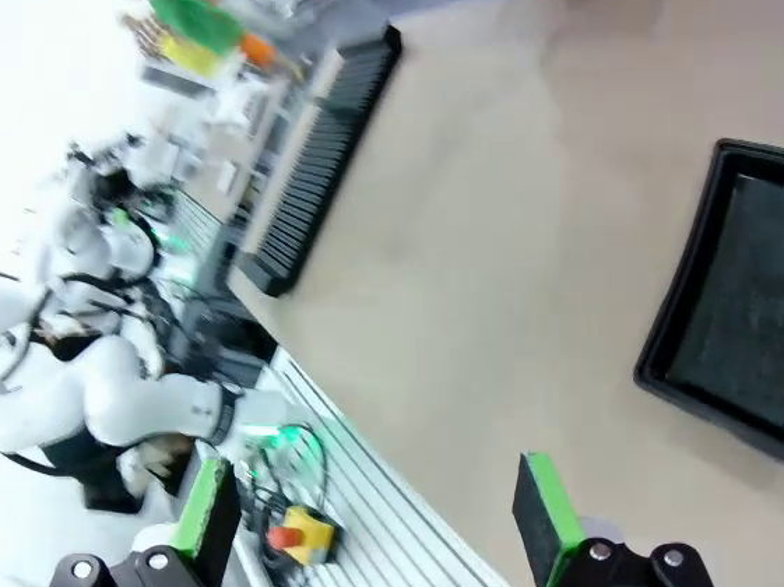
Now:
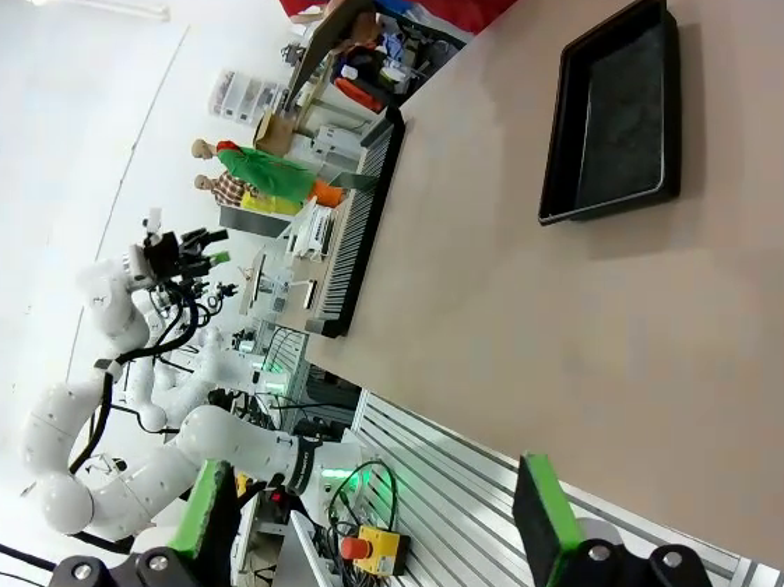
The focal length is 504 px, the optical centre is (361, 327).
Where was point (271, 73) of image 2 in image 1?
out of view
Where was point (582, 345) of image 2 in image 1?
[635, 534]
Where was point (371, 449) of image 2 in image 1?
[297, 407]
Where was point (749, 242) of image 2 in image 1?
out of view
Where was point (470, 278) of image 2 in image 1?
[491, 343]
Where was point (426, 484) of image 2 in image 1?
[366, 478]
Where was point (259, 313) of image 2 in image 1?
[164, 168]
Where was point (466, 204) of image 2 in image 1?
[495, 230]
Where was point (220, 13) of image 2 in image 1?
out of view
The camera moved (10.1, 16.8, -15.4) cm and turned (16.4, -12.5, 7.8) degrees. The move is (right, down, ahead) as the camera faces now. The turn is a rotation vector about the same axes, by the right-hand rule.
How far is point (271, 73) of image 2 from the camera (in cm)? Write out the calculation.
Same point in image 1: out of view, so can't triangulate
Depth ≈ 506.3 cm
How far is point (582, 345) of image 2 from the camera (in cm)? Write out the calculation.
Same point in image 1: (635, 534)
Lens distortion: too large to triangulate
Depth ≈ 34.9 cm
